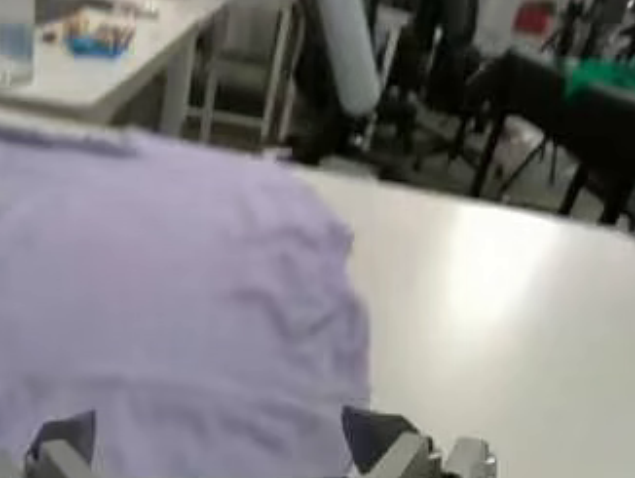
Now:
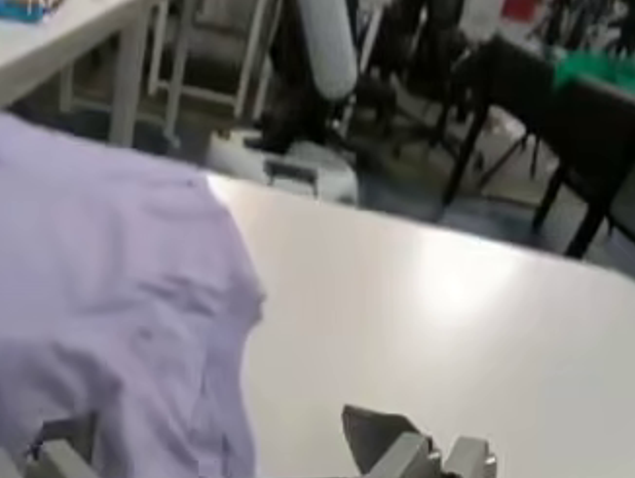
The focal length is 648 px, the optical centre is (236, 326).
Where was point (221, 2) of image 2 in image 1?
[243, 34]
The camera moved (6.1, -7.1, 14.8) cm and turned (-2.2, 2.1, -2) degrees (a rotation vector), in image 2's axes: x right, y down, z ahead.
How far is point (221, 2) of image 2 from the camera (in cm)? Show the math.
In image 1: (243, 34)
Lens distortion: small
Corrected for the turn = (243, 34) rotated by (2.2, -2.1, 2) degrees = (230, 4)
Parallax in x = 230 - 221 = 9 px, too small to triangulate
Estimated depth ≈ 457.9 cm
